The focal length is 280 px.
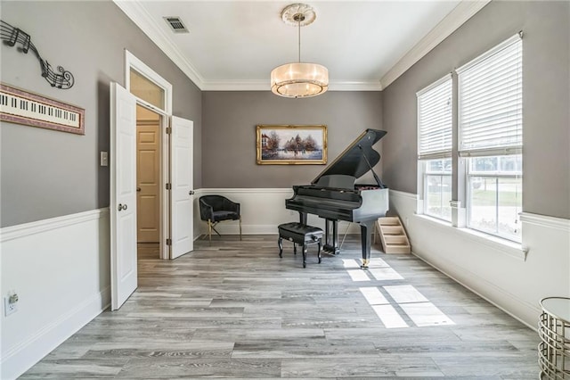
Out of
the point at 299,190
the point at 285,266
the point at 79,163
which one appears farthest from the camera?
the point at 299,190

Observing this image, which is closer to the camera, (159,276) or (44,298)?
(44,298)

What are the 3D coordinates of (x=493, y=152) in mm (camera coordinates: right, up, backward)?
(1965, 356, -2605)

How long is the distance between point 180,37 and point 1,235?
3033 mm

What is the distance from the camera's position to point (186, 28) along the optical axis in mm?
3367

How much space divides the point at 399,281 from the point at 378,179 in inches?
48.9

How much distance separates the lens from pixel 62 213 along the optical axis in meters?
2.04

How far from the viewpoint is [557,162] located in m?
1.97

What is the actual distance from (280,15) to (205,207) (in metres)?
3.14

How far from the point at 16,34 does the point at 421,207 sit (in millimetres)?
4526

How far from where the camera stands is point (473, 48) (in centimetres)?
286

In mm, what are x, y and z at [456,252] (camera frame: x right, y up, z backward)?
(1945, -712, -3141)

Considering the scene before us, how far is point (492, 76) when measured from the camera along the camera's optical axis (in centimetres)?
262

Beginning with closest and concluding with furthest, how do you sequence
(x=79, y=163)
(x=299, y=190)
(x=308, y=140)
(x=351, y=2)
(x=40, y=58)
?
1. (x=40, y=58)
2. (x=79, y=163)
3. (x=351, y=2)
4. (x=299, y=190)
5. (x=308, y=140)

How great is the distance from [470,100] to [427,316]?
2234 millimetres

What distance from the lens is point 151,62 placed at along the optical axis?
11.2 ft

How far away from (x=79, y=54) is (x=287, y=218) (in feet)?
13.5

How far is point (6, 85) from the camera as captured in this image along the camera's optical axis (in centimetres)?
162

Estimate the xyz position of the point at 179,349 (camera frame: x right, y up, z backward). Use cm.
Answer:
(-74, -111, -193)

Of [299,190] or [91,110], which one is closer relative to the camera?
[91,110]

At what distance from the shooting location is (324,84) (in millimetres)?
3207

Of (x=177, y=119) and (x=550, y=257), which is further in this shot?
(x=177, y=119)

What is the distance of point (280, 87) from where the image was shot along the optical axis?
3.48 meters
